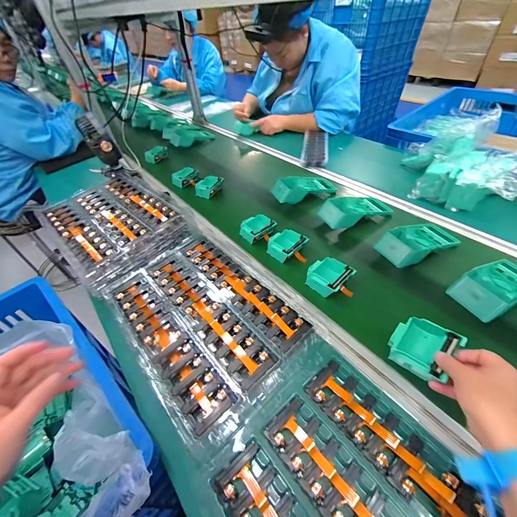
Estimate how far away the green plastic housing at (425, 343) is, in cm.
39.2
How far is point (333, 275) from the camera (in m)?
0.516
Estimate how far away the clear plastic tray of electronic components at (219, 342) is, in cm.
48.4
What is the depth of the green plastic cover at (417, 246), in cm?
58.4
